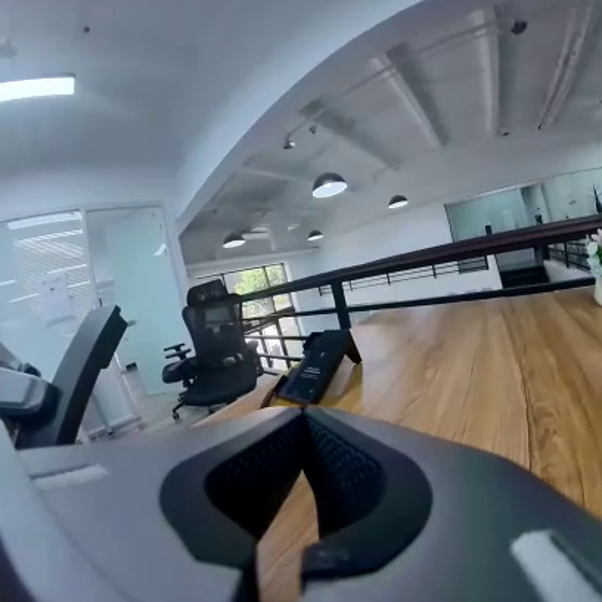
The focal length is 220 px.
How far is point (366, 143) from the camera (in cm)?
415.1
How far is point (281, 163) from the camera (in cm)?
417.1
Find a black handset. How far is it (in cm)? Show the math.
Position in the image: (325, 348)
Opposite edges: (283, 397), (350, 335)
Size in pixels = √((350 − 283)² + (397 − 335)²) = 91 px
Physical size ≈ 19.4 cm
Distance = focal length × physical size / size in pixels = 220 × 19.4 / 91 = 46.9 cm
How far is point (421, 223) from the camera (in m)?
5.434
